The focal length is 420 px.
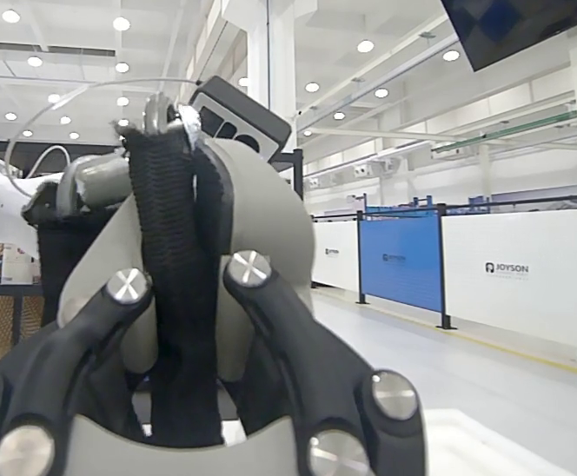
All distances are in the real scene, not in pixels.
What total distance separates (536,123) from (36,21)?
6.21m

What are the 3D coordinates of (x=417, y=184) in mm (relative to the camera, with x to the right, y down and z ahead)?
(1706, -722, 6117)

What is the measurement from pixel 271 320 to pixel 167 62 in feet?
21.60

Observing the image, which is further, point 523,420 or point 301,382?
point 523,420

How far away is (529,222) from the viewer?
3372 millimetres

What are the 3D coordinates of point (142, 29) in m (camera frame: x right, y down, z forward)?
(-2.016, -2.879, 5.228)

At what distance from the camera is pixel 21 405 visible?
62 millimetres

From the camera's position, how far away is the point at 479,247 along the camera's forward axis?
374.5 cm

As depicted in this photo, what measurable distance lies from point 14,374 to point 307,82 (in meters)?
6.56

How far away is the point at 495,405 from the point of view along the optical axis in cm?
242.6

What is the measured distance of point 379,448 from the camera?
7.5 cm

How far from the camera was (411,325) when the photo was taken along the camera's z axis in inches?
164.29

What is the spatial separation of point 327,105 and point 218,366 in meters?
6.48

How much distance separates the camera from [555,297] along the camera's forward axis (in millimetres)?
3233

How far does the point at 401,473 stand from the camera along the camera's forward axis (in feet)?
0.24

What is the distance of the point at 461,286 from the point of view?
3.92 meters

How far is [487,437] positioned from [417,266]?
3.89 meters

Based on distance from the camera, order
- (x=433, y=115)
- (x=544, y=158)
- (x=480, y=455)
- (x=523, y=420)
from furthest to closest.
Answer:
(x=433, y=115), (x=544, y=158), (x=523, y=420), (x=480, y=455)

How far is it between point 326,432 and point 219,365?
37 mm

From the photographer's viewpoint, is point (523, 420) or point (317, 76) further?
point (317, 76)

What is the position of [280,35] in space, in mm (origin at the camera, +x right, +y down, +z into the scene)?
(-83, -2033, 4072)

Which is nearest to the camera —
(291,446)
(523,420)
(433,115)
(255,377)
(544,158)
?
(291,446)

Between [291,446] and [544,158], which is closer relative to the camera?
[291,446]
